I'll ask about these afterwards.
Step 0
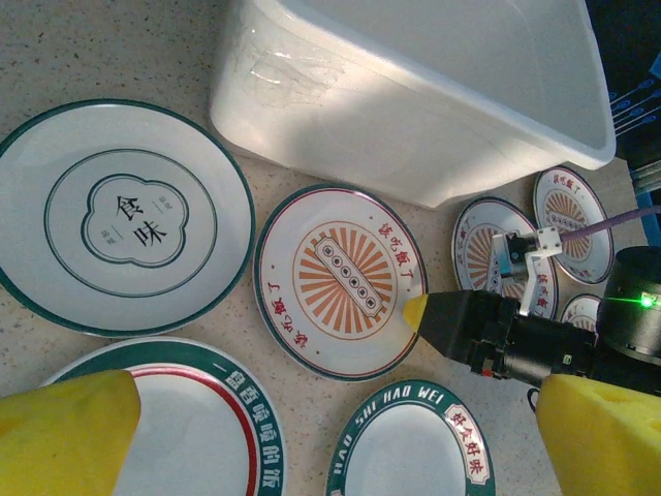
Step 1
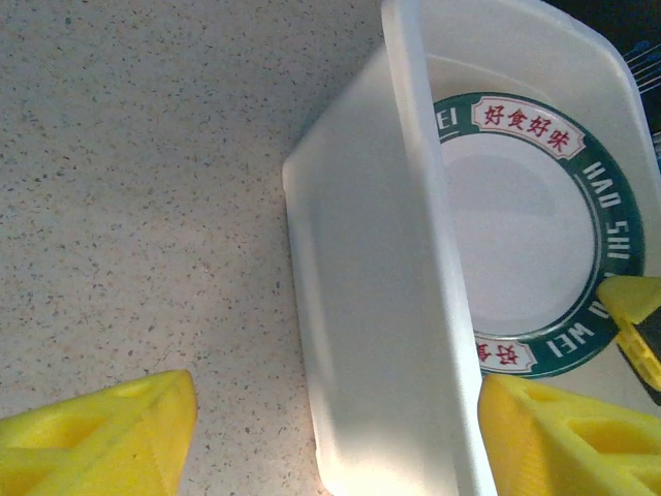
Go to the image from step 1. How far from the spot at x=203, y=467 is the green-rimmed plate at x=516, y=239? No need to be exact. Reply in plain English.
The distance separating the green-rimmed plate at x=516, y=239 and the spot at x=203, y=467 is roughly 25 cm.
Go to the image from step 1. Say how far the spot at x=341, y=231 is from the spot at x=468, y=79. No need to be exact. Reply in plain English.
Measured in 3D, the distance from the spot at x=341, y=231 to the spot at x=468, y=79 is 15 cm.
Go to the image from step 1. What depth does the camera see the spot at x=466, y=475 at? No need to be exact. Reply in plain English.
The distance from the camera to the spot at x=466, y=475 comes out to 15 cm.
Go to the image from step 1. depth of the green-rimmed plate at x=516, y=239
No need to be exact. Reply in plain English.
The green-rimmed plate at x=516, y=239 is at a depth of 26 cm.
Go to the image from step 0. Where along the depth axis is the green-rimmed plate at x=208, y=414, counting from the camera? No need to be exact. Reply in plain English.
The green-rimmed plate at x=208, y=414 appears at a camera distance of 29 cm.
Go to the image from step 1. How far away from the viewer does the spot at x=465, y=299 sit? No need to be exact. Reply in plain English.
The distance between the lens and the spot at x=465, y=299 is 16 cm.
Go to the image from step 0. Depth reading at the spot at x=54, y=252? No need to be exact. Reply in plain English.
The distance from the camera to the spot at x=54, y=252 is 27 cm.
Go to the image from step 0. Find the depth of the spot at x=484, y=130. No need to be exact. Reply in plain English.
The estimated depth of the spot at x=484, y=130 from the camera is 29 cm.
